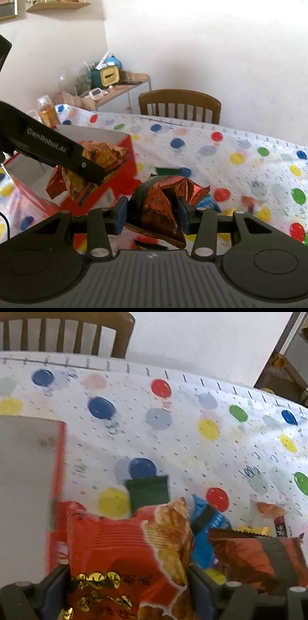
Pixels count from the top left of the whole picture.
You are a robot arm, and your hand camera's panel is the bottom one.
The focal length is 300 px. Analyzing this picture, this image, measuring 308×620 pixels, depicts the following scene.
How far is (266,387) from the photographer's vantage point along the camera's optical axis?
2.279m

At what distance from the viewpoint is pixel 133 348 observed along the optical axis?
3.846ft

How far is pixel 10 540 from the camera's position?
278 millimetres

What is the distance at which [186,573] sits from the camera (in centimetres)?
12.3

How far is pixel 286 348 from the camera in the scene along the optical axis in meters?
2.664

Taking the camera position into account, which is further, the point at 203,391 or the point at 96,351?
the point at 96,351

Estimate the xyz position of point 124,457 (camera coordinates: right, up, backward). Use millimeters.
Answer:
(-40, 11, -395)

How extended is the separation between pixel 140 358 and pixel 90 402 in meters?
0.848

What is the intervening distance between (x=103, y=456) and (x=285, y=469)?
0.308 m

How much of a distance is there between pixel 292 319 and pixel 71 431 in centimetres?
290.4

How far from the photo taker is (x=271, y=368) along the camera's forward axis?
2559 mm

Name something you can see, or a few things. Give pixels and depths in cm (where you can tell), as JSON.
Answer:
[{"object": "blue packet", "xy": [206, 521]}, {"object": "dark green packet", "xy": [147, 490], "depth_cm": 31.2}, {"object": "orange-red chip bag", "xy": [129, 561], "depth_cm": 12.3}]

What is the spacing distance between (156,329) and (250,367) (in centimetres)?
48.3

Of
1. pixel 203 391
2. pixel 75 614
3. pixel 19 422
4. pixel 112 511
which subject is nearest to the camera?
pixel 75 614

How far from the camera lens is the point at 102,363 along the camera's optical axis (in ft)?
1.730

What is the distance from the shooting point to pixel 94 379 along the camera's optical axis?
49.0 centimetres

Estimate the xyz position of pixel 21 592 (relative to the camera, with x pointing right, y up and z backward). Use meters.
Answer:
(-0.044, -0.041, -0.085)

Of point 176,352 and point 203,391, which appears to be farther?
point 176,352
